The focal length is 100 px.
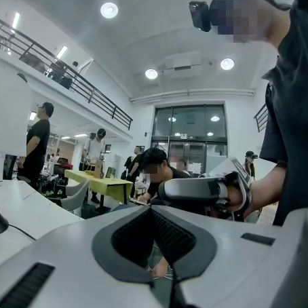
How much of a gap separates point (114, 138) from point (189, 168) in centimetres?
392.4

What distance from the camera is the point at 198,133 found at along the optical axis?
437.7 centimetres

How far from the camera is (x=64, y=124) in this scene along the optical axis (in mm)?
3461

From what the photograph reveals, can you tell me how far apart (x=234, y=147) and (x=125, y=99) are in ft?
17.93

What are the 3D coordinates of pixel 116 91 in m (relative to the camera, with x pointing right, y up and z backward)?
(-1.717, 2.979, -4.276)

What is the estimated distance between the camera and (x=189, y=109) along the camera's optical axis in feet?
15.65

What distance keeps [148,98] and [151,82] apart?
88.0 centimetres

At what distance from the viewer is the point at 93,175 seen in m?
1.52

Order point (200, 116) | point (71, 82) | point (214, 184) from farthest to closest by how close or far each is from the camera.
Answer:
point (200, 116) > point (71, 82) > point (214, 184)

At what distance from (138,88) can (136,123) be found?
2.01m

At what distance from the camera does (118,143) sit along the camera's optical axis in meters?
5.47

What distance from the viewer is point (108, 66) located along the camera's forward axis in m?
3.41

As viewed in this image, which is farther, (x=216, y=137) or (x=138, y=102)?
(x=138, y=102)

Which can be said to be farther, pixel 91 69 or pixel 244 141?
pixel 244 141

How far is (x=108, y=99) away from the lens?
12.237 feet

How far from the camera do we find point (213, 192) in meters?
0.13

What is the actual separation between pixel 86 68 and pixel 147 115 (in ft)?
11.14

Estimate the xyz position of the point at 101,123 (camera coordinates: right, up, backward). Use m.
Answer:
(-1.902, 1.152, -3.468)

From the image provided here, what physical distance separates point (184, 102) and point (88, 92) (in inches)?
163.42

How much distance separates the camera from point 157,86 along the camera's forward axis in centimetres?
490.7

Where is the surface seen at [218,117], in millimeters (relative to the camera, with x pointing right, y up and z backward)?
(2989, 1683, -4213)

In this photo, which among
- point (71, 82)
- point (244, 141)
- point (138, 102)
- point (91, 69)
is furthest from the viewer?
point (138, 102)
